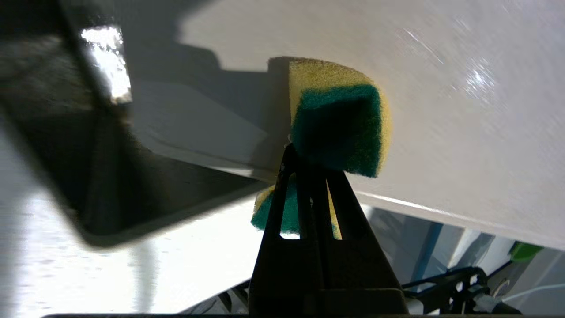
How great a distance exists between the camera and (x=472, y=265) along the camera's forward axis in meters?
0.601

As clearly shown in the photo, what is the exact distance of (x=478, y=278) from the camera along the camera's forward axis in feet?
1.929

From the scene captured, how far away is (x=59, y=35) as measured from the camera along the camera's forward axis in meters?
0.273

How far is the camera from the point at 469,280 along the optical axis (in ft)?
1.875

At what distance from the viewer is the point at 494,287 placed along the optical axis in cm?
78.2
